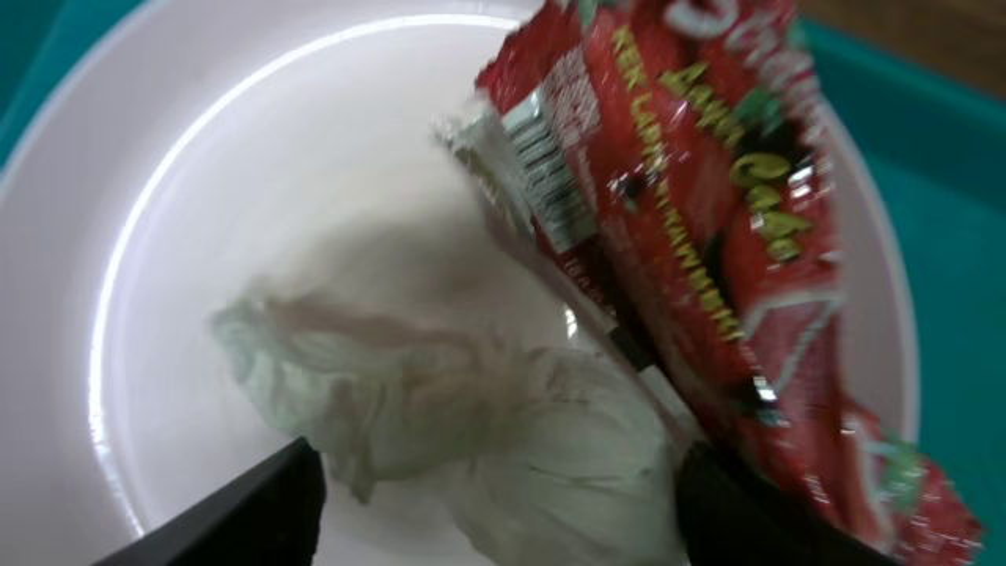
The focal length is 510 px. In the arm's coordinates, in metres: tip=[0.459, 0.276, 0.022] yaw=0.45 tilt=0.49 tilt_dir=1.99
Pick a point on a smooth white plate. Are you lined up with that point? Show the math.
Smooth white plate: at (225, 154)
Spot straight below the gripper: (497, 454)
Error right in the image ~ -0.059 m
Error up in the image ~ 0.063 m
Image right, in the arm's axes = (cos(yaw), sin(yaw)) = (cos(0.45), sin(0.45)) = (0.900, 0.435)
Image up, in the arm's axes = (-sin(yaw), cos(yaw)) = (-0.435, 0.900)
Move = error right * image right + error up * image up = -0.059 * (0.900, 0.435) + 0.063 * (-0.435, 0.900) = (-0.081, 0.031) m
Target = tip + move = (0.459, 0.276) + (-0.081, 0.031) = (0.378, 0.307) m
Distance to move = sqrt((-0.081)**2 + 0.031**2) = 0.087 m
Lined up (within 0.02 m)? 0.087 >= 0.02, so no
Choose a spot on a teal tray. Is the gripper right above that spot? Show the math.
Teal tray: at (928, 126)
Spot straight below the gripper: (497, 454)
Error right in the image ~ 0.095 m
Error up in the image ~ 0.070 m
Image right, in the arm's axes = (cos(yaw), sin(yaw)) = (cos(0.45), sin(0.45)) = (0.900, 0.435)
Image up, in the arm's axes = (-sin(yaw), cos(yaw)) = (-0.435, 0.900)
Move = error right * image right + error up * image up = 0.095 * (0.900, 0.435) + 0.070 * (-0.435, 0.900) = (0.055, 0.104) m
Target = tip + move = (0.459, 0.276) + (0.055, 0.104) = (0.514, 0.380) m
Distance to move = sqrt(0.055**2 + 0.104**2) = 0.118 m
Lined up (within 0.02 m)? 0.118 >= 0.02, so no
